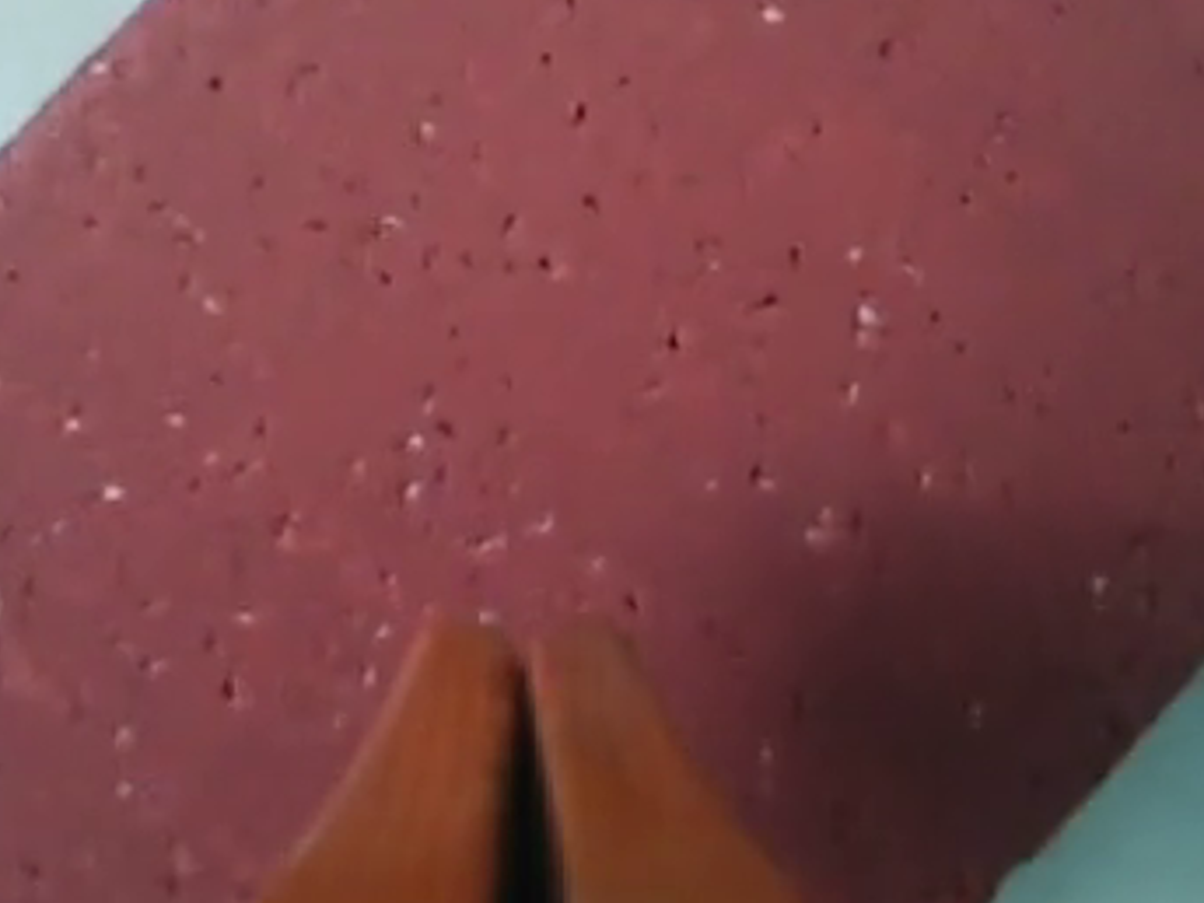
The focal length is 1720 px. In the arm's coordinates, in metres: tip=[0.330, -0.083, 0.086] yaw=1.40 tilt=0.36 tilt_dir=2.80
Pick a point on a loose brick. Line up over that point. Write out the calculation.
Loose brick: pixel (722, 246)
Spot straight below the gripper: (481, 613)
Error right in the picture ≈ 0.025 m
Error up in the picture ≈ 0.038 m
Picture right, in the arm's axes = (cos(yaw), sin(yaw)) = (cos(1.40), sin(1.40)) = (0.170, 0.985)
Picture up, in the arm's axes = (-sin(yaw), cos(yaw)) = (-0.985, 0.170)
Move = error right × picture right + error up × picture up = 0.025 × (0.170, 0.985) + 0.038 × (-0.985, 0.170) = (-0.033, 0.031) m
Goal = tip + move = (0.330, -0.083) + (-0.033, 0.031) = (0.297, -0.052) m
Distance to move = √((-0.033)² + 0.031²) = 0.045 m
Lined up to begin with (within 0.02 m)? 0.045 ≥ 0.02, so no
